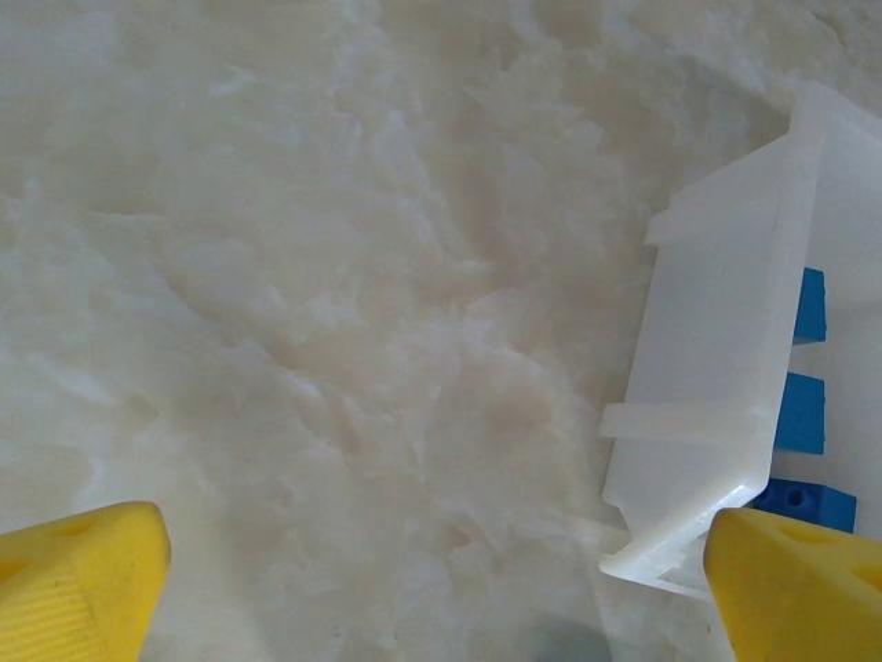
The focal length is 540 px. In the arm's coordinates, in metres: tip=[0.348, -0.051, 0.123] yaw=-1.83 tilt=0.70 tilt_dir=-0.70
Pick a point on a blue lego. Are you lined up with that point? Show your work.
Blue lego: pixel (809, 330)
Where the gripper would land if lowered straight down: (332, 478)
Gap right in the image ≈ 0.193 m
Gap up in the image ≈ 0.060 m
Image right, in the arm's axes = (cos(yaw), sin(yaw)) = (cos(-1.83), sin(-1.83)) = (-0.256, -0.967)
Image up, in the arm's axes = (-sin(yaw), cos(yaw)) = (0.967, -0.256)
Move = gap right × image right + gap up × image up = 0.193 × (-0.256, -0.967) + 0.060 × (0.967, -0.256) = (0.009, -0.202) m
Goal = tip + move = (0.348, -0.051) + (0.009, -0.202) = (0.357, -0.253) m
Distance to move = √(0.009² + (-0.202)²) = 0.202 m
Lined up (within 0.02 m)? 0.202 ≥ 0.02, so no
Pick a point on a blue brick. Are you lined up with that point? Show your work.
Blue brick: pixel (801, 419)
Where the gripper would land if lowered straight down: (332, 478)
Gap right in the image ≈ 0.185 m
Gap up in the image ≈ 0.022 m
Image right, in the arm's axes = (cos(yaw), sin(yaw)) = (cos(-1.83), sin(-1.83)) = (-0.256, -0.967)
Image up, in the arm's axes = (-sin(yaw), cos(yaw)) = (0.967, -0.256)
Move = gap right × image right + gap up × image up = 0.185 × (-0.256, -0.967) + 0.022 × (0.967, -0.256) = (-0.026, -0.185) m
Goal = tip + move = (0.348, -0.051) + (-0.026, -0.185) = (0.322, -0.236) m
Distance to move = √((-0.026)² + (-0.185)²) = 0.187 m
Lined up (within 0.02 m)? 0.187 ≥ 0.02, so no
